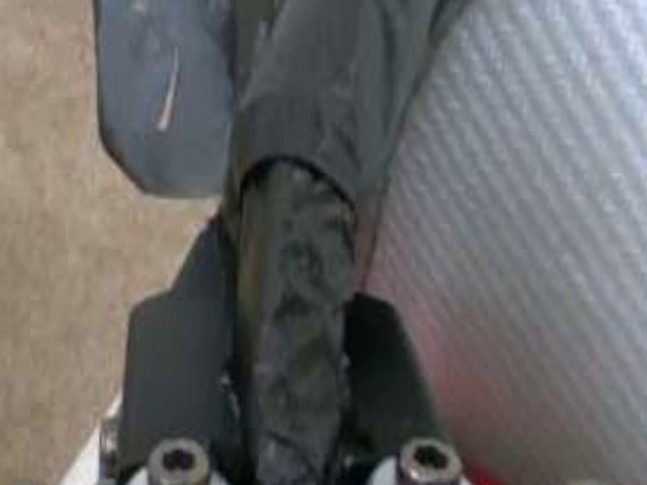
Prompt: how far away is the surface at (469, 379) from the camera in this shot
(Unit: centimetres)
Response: It's 17.2 centimetres away.

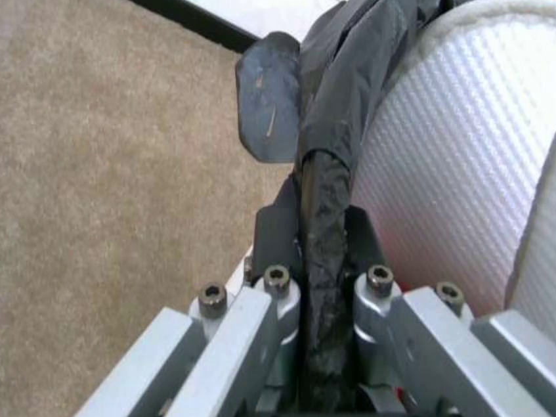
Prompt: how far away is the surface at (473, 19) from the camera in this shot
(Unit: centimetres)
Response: It's 11.6 centimetres away.

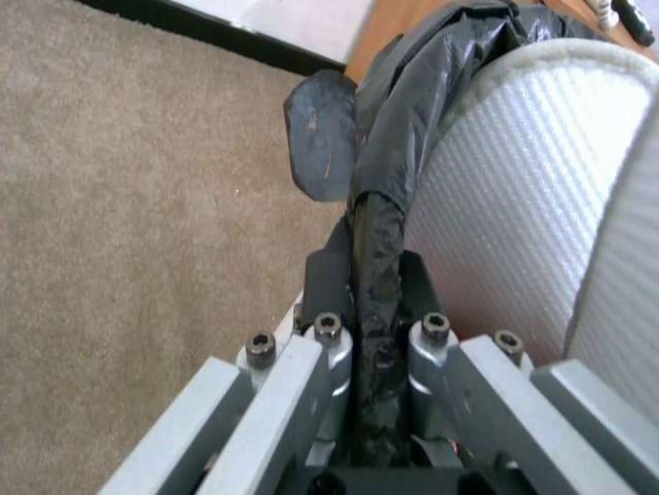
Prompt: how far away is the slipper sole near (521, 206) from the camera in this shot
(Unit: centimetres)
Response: It's 13.8 centimetres away.

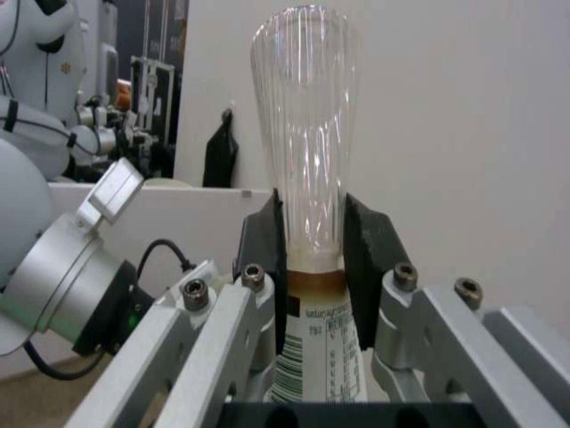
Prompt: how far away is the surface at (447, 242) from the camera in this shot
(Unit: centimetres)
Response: It's 75.9 centimetres away.

